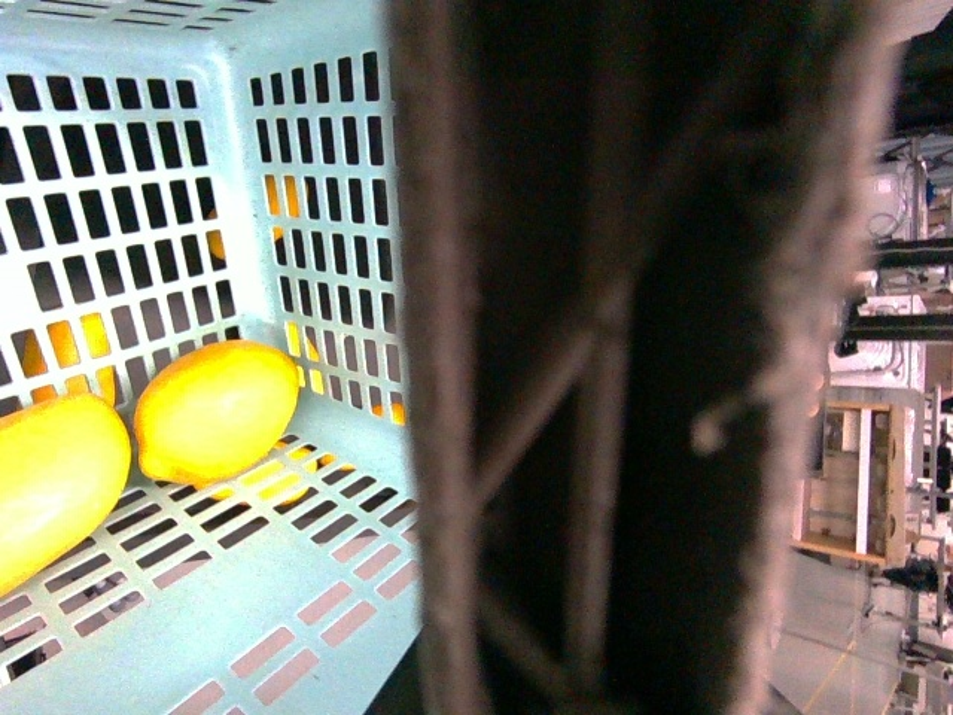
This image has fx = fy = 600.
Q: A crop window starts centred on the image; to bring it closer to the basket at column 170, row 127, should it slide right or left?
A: left
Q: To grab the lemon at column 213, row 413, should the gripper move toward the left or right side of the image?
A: left
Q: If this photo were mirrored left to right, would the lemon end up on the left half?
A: no
